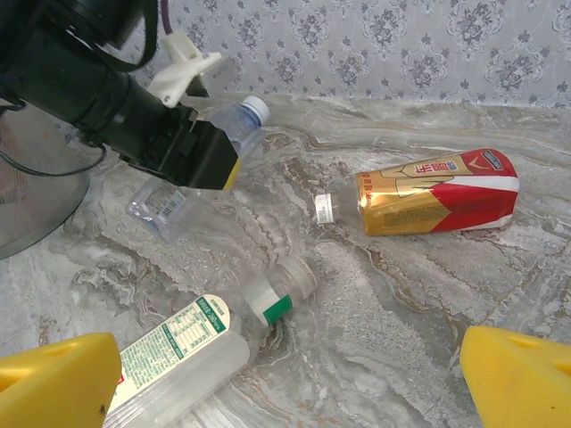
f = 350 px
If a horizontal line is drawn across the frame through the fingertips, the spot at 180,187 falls above it.
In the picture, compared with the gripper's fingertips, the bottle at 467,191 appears higher.
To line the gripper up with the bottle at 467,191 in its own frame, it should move 6.3 inches to the right and 1.6 inches down.
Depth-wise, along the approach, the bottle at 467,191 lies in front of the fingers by 8.5 inches.
